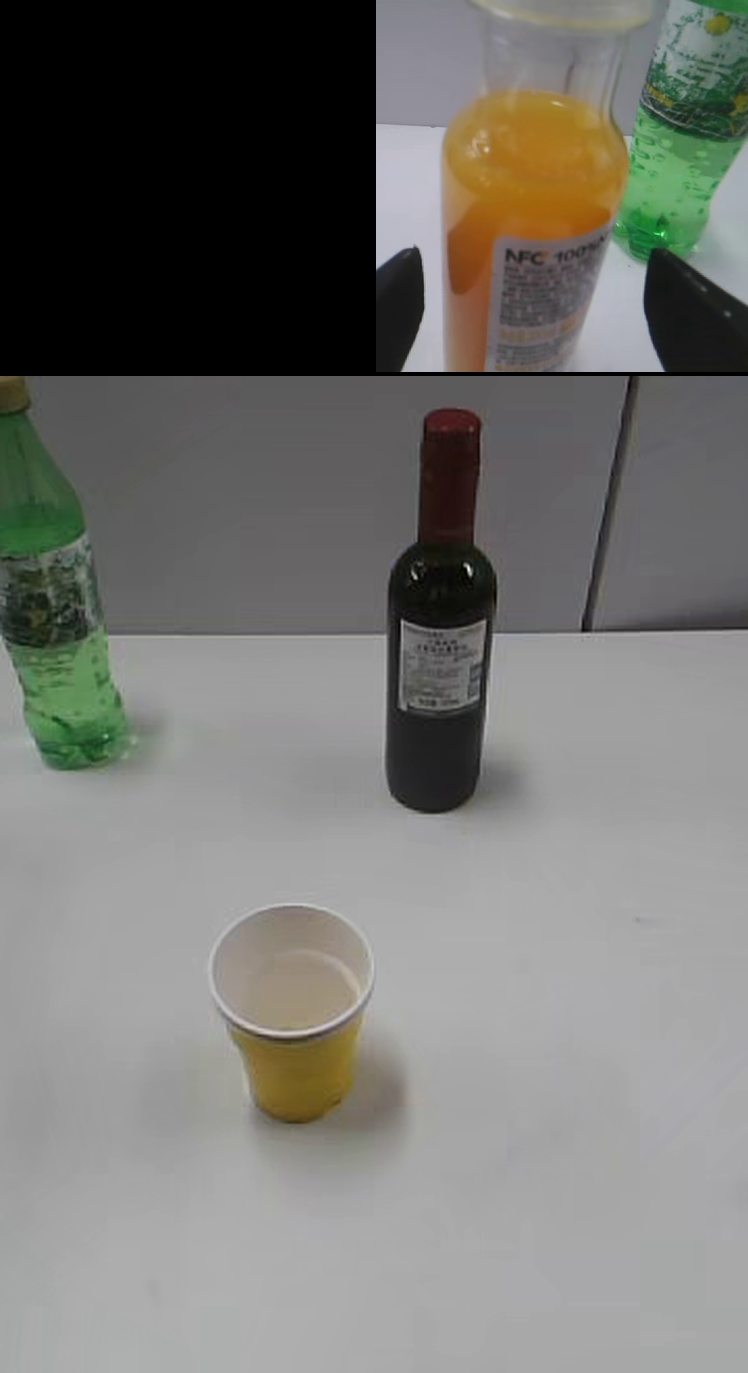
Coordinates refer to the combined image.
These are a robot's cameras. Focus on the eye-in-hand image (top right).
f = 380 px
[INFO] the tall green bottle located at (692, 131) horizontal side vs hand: right
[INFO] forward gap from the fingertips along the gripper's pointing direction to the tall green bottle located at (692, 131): 9.4 cm
